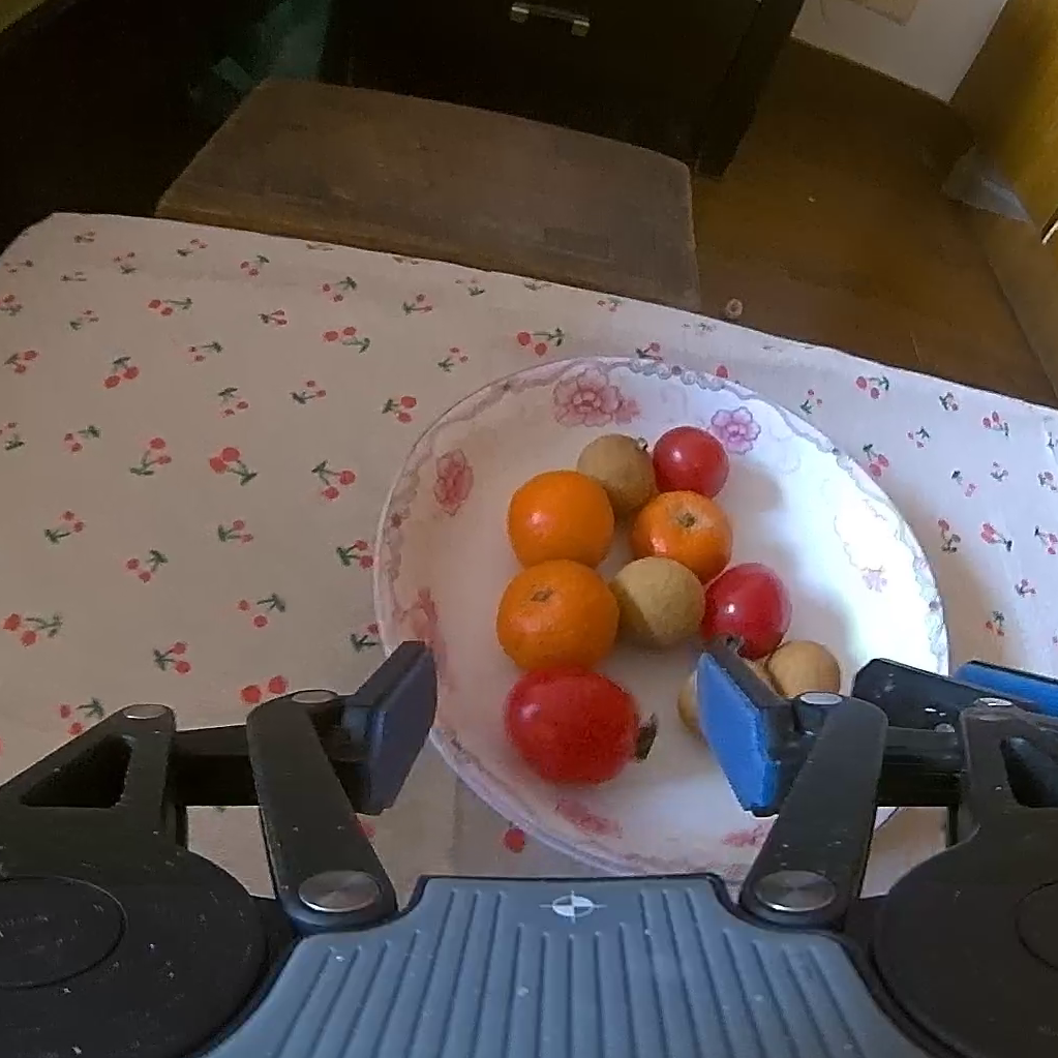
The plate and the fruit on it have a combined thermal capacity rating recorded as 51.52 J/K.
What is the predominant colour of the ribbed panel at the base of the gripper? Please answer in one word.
Grey

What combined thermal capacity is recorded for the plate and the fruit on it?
51.52 J/K

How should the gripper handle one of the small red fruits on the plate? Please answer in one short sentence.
Grasp it gently with light, even pressure so that its skin is not bruised or split.

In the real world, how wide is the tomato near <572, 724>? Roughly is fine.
4 cm

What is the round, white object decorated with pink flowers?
A plate

